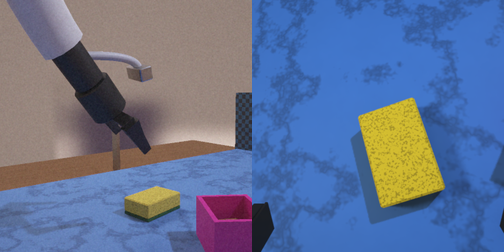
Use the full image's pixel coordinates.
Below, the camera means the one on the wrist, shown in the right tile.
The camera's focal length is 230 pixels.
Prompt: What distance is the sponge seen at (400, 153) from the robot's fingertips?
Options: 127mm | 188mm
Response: 127mm

